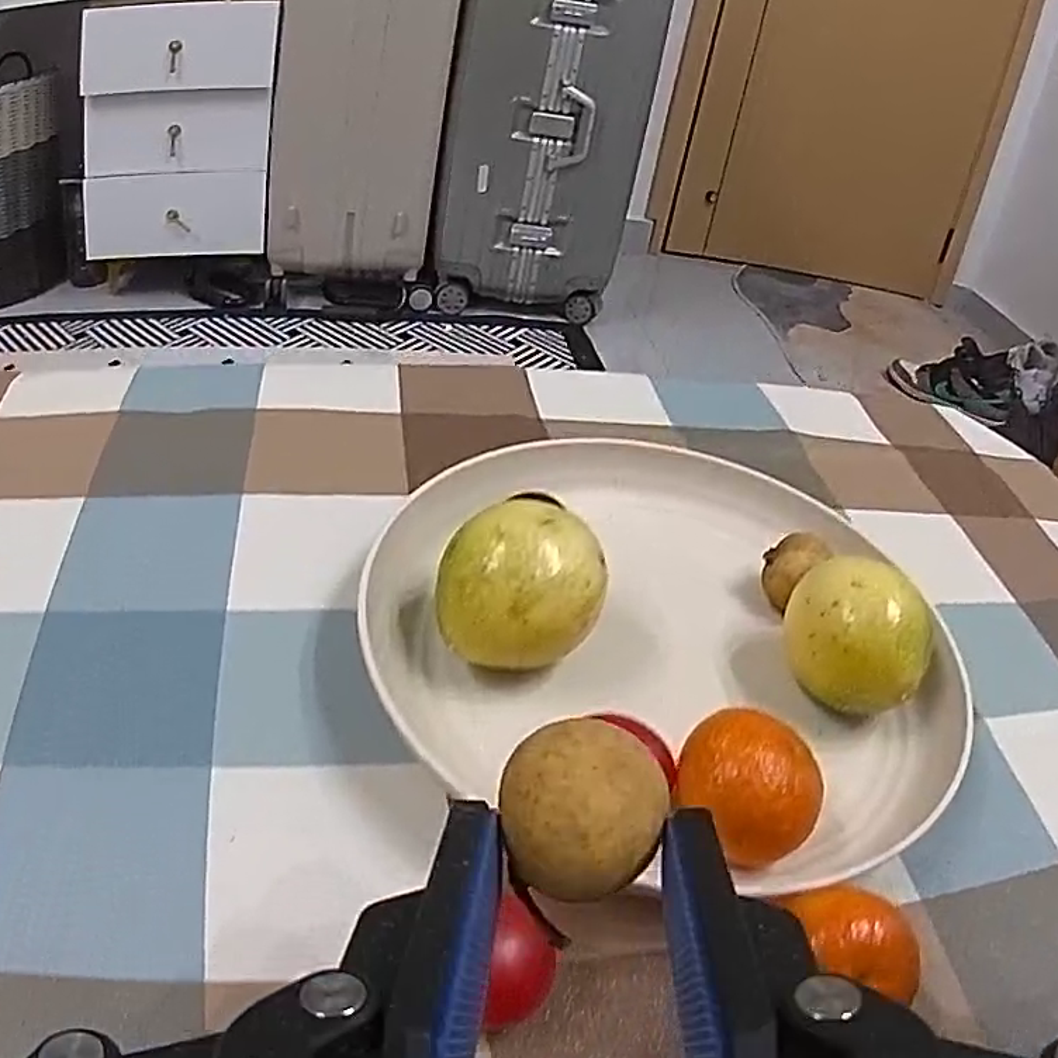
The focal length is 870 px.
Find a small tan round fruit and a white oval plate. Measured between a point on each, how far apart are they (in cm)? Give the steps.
Small tan round fruit: at (584, 801), depth: about 11.6 cm
White oval plate: at (685, 642), depth: about 29.1 cm
Gap in the image plane: about 3.8 cm
Depth gap = 29.1 - 11.6 = 17.5 cm
Total distance = sqrt(gap in the image plane^2 + depth gap^2) = sqrt(3.8^2 + 17.5^2) = 17.9 cm
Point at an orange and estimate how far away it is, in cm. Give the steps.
Position in the image: (747, 768)
Opposite edges: (700, 723), (801, 841)
Span in the image = sqrt((801 - 700)^2 + (841 - 723)^2) = 155 px
Real span: about 4.0 cm
Distance from the camera = focal length * real span / span in the image = 870 * 4.0 / 155 = 22.5 cm
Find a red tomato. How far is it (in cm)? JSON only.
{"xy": [521, 971], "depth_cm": 17.1}
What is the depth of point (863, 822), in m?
0.242
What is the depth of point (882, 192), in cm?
202.1
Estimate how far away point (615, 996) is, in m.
0.195
